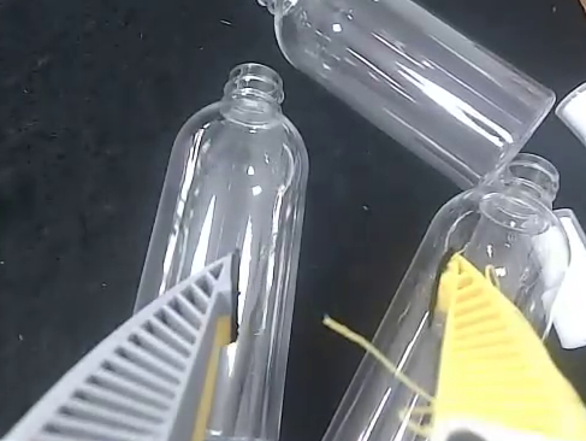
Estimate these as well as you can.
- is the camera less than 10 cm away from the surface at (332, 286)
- No
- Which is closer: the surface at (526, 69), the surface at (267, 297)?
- The surface at (267, 297)
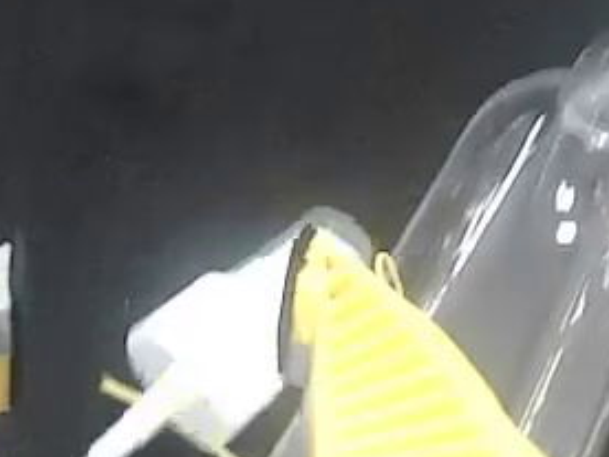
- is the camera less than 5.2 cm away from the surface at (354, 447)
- No
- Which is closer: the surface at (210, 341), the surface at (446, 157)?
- The surface at (210, 341)
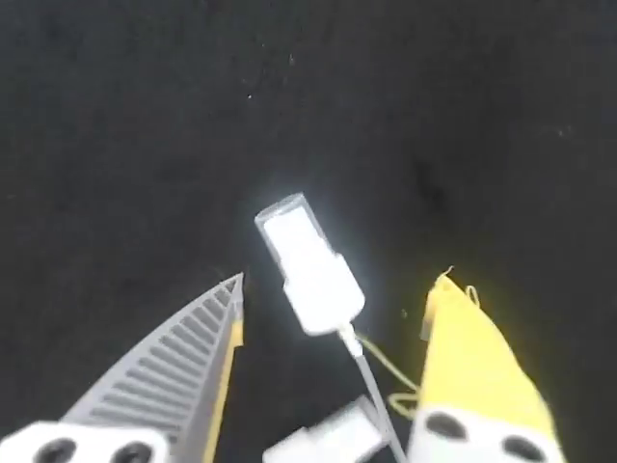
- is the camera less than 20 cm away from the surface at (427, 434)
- Yes
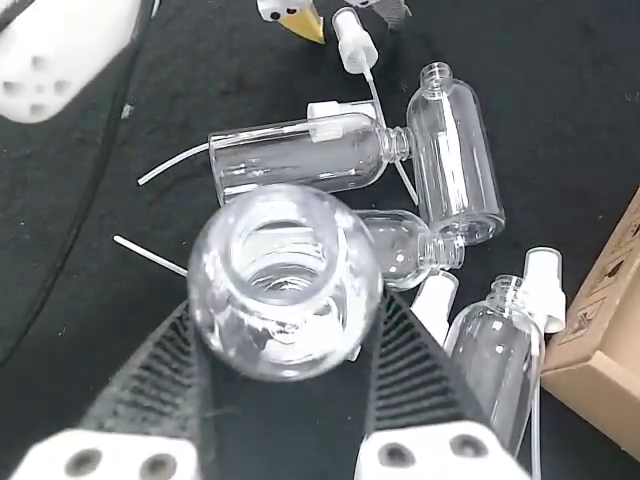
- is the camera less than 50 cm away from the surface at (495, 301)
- Yes
